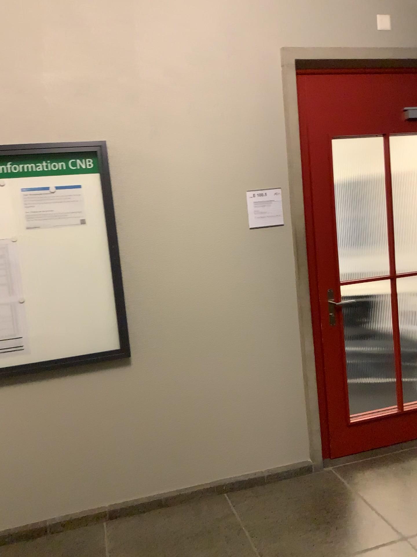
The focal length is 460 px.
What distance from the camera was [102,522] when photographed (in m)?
2.43

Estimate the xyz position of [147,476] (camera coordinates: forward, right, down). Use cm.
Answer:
(256, -33, 113)

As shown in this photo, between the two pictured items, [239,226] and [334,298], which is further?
[334,298]

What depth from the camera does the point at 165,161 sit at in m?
2.47

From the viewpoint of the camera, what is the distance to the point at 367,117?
2.81 metres

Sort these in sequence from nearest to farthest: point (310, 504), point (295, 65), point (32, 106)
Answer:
point (32, 106) → point (310, 504) → point (295, 65)

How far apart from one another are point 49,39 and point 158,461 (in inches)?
89.5

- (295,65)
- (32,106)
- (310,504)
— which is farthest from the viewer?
(295,65)

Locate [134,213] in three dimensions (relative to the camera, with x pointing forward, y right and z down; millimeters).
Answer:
(2449, -387, -313)

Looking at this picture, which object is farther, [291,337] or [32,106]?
[291,337]

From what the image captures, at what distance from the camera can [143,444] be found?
2.54m

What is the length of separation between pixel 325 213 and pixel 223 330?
3.11 ft

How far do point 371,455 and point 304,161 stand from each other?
186cm

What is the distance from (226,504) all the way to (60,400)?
41.2 inches

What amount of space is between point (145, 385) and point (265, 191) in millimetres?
1264

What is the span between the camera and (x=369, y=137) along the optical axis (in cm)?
281

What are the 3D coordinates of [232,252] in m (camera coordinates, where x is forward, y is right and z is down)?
(2.59, 0.14, -0.11)

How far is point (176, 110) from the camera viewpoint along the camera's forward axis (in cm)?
246

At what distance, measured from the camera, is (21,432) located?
2.37 meters

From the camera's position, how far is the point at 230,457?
2.68 metres

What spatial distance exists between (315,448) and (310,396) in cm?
32

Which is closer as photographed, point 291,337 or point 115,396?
point 115,396

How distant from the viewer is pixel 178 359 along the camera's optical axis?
8.40ft
